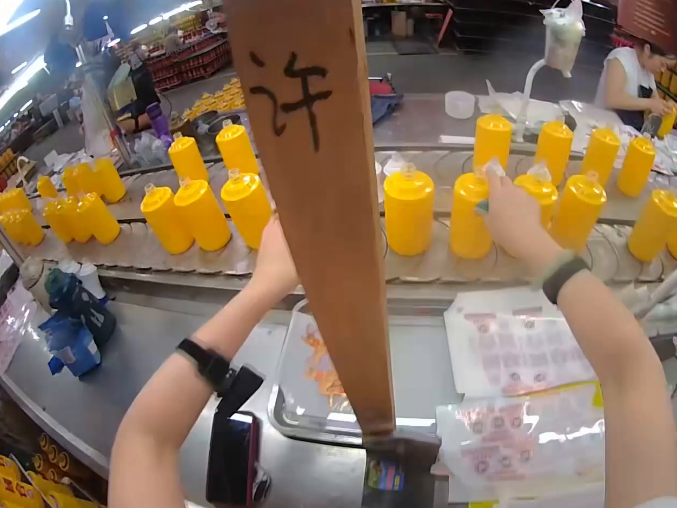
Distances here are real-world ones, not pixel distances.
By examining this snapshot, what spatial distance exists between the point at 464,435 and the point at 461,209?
0.383 metres

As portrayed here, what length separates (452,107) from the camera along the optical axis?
1.077 meters

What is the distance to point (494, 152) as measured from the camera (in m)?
0.695

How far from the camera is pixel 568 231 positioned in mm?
541

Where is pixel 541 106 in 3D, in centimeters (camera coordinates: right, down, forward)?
(86.3, -64.5, 114.2)

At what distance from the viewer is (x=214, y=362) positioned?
12.71 inches

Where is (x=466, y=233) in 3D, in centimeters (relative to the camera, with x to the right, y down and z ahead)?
(23.7, -3.9, 58.7)

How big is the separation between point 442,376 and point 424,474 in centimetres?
15.8

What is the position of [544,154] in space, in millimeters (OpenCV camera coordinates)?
(490, -243, 666)

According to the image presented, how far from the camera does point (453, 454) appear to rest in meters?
0.388

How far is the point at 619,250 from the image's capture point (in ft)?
1.881

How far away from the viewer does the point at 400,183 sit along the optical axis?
603mm

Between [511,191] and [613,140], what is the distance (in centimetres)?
51.4

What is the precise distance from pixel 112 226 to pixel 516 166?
123.2 centimetres

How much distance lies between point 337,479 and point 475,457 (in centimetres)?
20.4

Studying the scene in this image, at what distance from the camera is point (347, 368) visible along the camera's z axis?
0.226 meters

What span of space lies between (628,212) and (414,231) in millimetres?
873

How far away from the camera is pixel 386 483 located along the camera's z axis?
1.259ft
